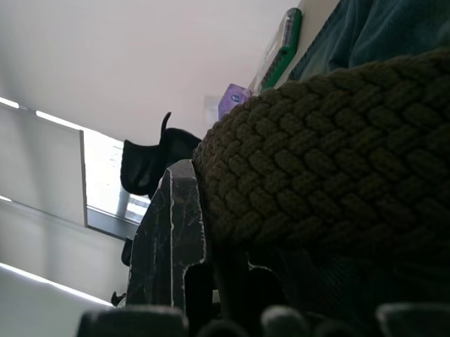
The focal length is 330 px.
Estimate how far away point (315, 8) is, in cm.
57.3
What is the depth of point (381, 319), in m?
0.047
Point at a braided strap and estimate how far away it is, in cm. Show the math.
Position in the image: (331, 163)
Edge pixels: (322, 76), (322, 249)
Apparent size = 249 - 76 = 173 px
Physical size ≈ 3.4 cm
Distance = focal length · physical size / apparent size = 330 · 3.4 / 173 = 6.5 cm
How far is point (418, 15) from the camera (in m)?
0.226
